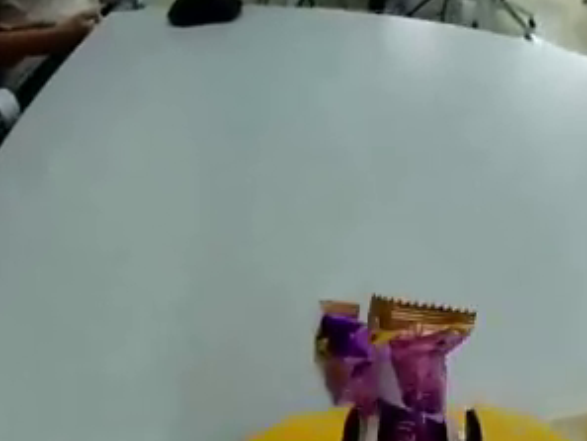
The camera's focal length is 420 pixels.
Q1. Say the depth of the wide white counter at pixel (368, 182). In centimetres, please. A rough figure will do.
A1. 32 centimetres or so.

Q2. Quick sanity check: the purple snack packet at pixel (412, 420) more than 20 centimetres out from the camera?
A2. no

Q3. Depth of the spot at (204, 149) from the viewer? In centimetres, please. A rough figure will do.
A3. 35 centimetres, roughly.

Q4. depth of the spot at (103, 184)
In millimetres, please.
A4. About 323 millimetres.

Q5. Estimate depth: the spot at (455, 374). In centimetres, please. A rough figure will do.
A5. Looks like 22 centimetres.

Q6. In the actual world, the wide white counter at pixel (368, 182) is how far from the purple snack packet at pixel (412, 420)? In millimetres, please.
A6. Around 226 millimetres, point to point.

